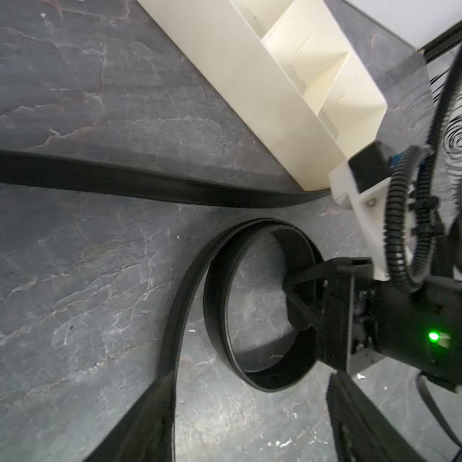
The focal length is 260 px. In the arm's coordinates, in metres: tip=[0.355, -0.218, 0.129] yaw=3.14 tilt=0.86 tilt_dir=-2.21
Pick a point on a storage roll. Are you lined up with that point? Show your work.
Storage roll: at (216, 308)
Spot straight below the gripper: (158, 331)
Error right in the picture ≈ 0.037 m
Error up in the picture ≈ 0.015 m
Picture right, in the arm's axes = (cos(yaw), sin(yaw)) = (cos(3.14), sin(3.14)) = (-1.000, 0.002)
Picture up, in the arm's axes = (-sin(yaw), cos(yaw)) = (-0.002, -1.000)
Move = error right × picture right + error up × picture up = 0.037 × (-1.000, 0.002) + 0.015 × (-0.002, -1.000) = (-0.037, -0.015) m
Goal = tip + move = (0.355, -0.218) + (-0.037, -0.015) = (0.318, -0.233) m
Length of the move = √((-0.037)² + (-0.015)²) = 0.040 m
Lined up (within 0.02 m)? 0.040 ≥ 0.02, so no
